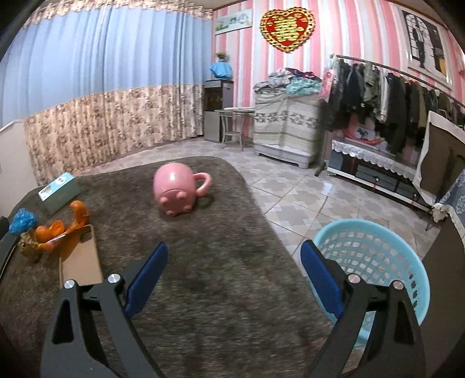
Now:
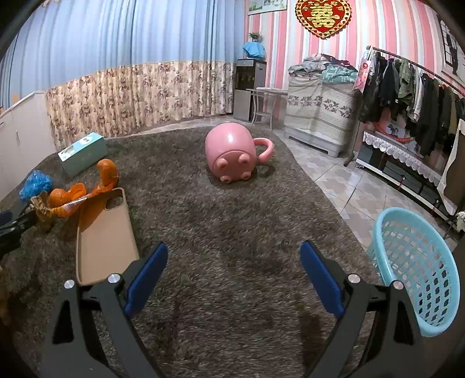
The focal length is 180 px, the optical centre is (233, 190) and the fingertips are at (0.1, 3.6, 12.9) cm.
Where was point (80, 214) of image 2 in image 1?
[60, 247]
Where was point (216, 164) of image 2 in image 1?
[160, 201]
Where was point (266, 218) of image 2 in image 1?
[198, 245]
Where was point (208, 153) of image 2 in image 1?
[155, 191]
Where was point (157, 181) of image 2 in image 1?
[118, 218]
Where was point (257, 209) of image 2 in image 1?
[191, 238]
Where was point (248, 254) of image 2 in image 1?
[180, 276]
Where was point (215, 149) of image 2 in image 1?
[160, 187]
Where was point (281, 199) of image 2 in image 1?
[214, 228]
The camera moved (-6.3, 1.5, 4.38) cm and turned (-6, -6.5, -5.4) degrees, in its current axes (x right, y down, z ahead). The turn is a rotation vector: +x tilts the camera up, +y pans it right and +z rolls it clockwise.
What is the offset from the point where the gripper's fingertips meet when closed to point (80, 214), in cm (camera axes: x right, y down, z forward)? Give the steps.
Match in image 1: (60, 247)
Lens distortion: too large to triangulate
Estimated depth ≈ 17.8 cm
Right of the camera ≈ -21.1 cm
Down from the camera ≈ 3.3 cm
From the fingertips = (right, down, depth) − fingertips = (-21.1, 3.3, 17.8) − (0.1, 3.6, 12.9) = (-21.2, -0.3, 4.9) cm
Between the fingers? no
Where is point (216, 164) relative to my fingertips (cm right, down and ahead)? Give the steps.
Match in image 1: (160, 201)
Lens distortion: too large to triangulate
Estimated depth ≈ 23.8 cm
Right of the camera ≈ -2.3 cm
Down from the camera ≈ -3.6 cm
From the fingertips = (right, down, depth) − fingertips = (-2.3, -3.6, 23.8) − (0.1, 3.6, 12.9) = (-2.4, -7.2, 10.9) cm
Between the fingers? no
